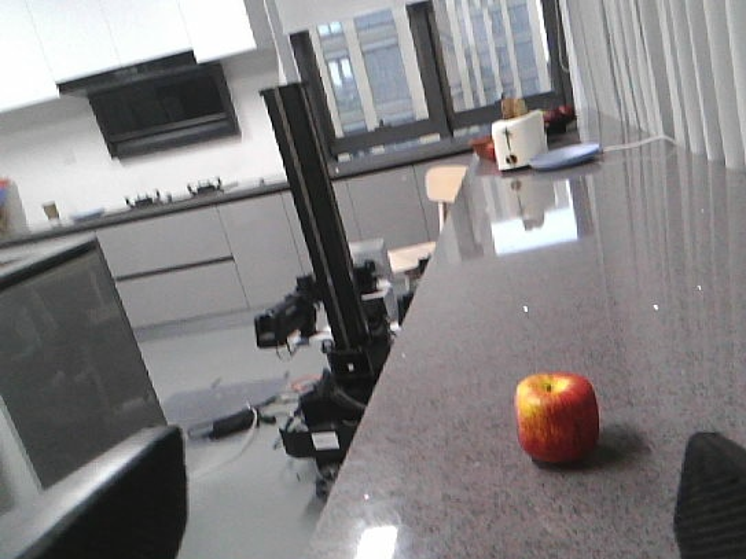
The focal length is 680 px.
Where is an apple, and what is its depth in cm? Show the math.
Location: (557, 405)
Edges: (557, 372), (557, 462)
Apparent size = 462 - 372 = 90 px
Physical size ≈ 7.2 cm
Depth = focal length * physical size / apparent size = 680 * 7.2 / 90 = 54.4 cm
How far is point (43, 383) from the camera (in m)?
1.914
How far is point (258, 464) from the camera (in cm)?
251.0
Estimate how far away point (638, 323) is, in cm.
80.4
